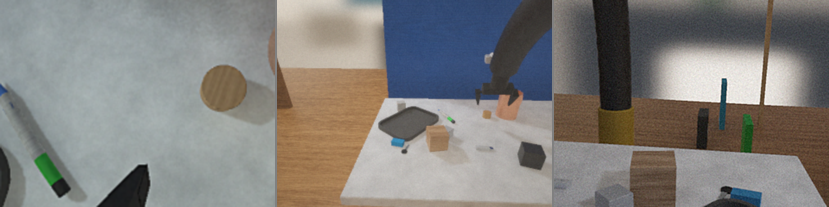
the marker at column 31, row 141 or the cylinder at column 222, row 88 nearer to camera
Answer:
the cylinder
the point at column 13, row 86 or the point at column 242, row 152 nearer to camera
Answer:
the point at column 242, row 152
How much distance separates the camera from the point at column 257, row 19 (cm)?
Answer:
22.6 centimeters
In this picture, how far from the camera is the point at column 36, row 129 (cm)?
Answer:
25.1 centimeters
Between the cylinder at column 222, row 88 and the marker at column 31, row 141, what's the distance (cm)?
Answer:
16.4 centimeters
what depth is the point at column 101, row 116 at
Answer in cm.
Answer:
24.2 centimeters
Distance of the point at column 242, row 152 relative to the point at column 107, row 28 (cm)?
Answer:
15.5 centimeters
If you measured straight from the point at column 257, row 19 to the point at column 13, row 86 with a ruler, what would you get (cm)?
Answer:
23.0 centimeters
